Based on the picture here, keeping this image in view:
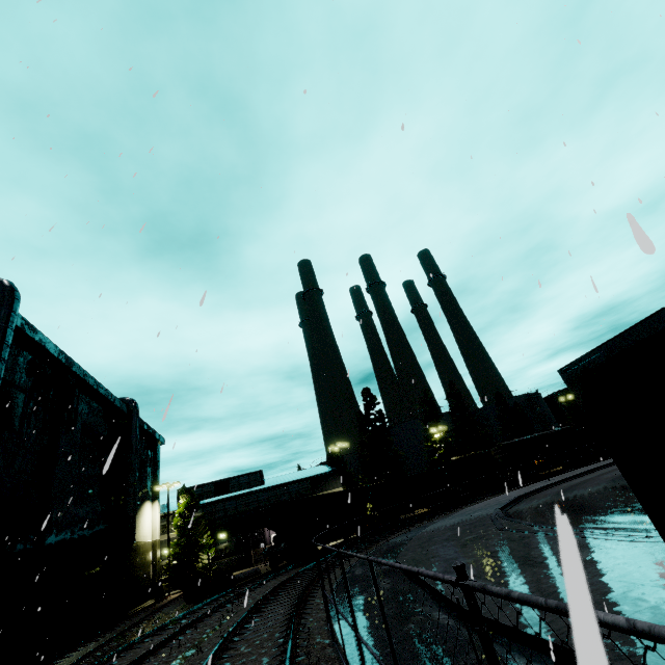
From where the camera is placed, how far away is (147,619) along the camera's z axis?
63.6 ft

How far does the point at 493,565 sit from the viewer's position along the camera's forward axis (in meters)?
10.0

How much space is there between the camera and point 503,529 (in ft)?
50.0

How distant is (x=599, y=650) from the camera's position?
0.28m

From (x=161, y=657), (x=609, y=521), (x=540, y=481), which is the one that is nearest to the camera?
(x=161, y=657)

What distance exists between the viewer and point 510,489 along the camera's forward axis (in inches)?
1475

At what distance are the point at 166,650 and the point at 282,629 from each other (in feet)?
15.6

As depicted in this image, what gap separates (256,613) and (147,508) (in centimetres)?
2803

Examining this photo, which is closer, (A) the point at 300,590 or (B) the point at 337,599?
(B) the point at 337,599

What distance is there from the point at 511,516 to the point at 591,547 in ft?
41.1

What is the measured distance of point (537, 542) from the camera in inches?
441

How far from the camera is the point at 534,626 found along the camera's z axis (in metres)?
5.75

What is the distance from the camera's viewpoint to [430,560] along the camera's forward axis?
13242 millimetres

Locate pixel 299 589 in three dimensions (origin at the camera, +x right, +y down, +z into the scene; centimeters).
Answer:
(-151, 1184, 1530)

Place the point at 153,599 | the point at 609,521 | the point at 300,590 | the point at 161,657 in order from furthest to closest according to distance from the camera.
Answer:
the point at 153,599 > the point at 300,590 > the point at 609,521 > the point at 161,657

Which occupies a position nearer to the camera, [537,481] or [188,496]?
[188,496]

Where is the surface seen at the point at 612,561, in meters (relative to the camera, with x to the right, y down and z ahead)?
(6.44, 5.27, 7.64)

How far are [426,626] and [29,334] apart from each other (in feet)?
73.8

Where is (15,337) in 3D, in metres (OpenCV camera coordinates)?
(-17.18, 0.25, 18.00)

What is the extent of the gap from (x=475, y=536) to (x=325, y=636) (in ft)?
33.2

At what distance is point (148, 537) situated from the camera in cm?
3362

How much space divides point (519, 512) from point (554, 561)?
1489cm
